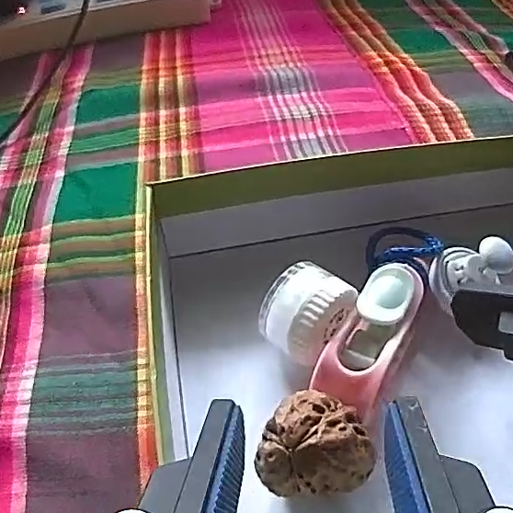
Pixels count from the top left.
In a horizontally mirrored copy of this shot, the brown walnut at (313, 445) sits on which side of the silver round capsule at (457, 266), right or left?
right
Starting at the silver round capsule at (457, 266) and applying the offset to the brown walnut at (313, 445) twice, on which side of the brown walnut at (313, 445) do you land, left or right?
left
